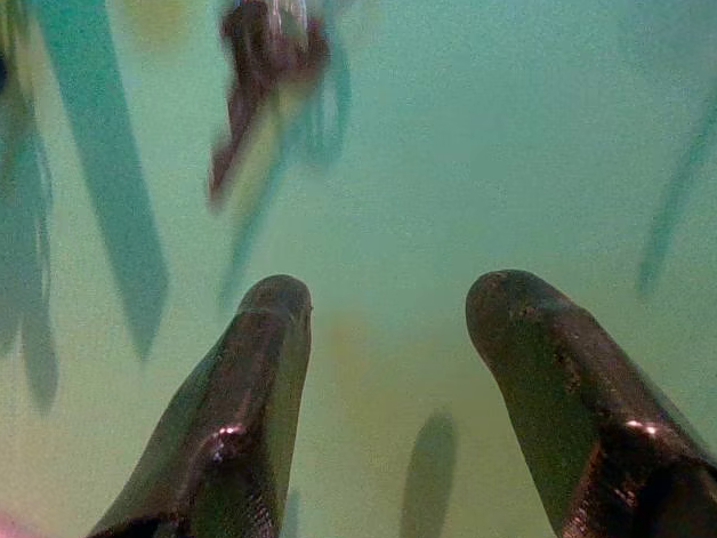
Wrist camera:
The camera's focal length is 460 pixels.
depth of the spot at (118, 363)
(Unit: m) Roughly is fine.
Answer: 0.17 metres.
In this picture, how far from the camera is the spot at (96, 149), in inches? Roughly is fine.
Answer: 5 inches.
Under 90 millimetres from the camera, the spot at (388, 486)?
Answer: No.
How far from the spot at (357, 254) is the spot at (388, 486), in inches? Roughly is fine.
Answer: 3 inches.
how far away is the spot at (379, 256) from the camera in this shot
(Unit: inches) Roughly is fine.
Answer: 5 inches.
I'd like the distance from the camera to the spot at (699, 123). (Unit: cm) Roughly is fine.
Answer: 10 centimetres.
